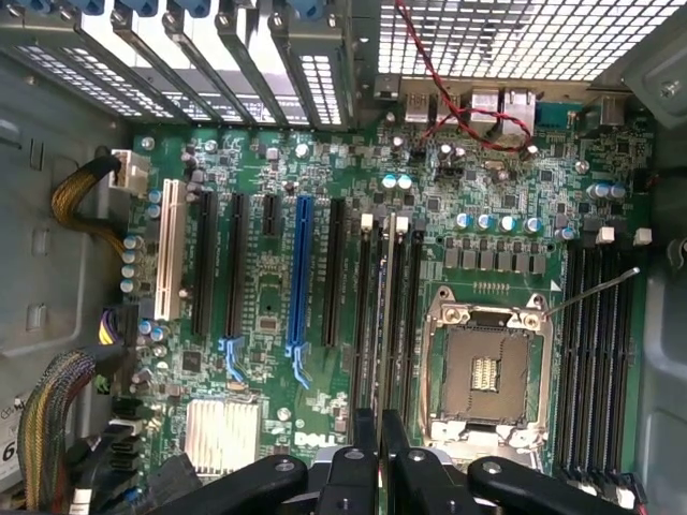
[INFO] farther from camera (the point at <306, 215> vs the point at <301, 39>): point at <306, 215>
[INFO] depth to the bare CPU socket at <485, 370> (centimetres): 25.6
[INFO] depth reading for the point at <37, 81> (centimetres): 20.1
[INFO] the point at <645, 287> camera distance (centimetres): 25.2
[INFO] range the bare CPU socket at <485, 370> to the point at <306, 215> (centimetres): 14.4
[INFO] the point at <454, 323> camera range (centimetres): 25.7
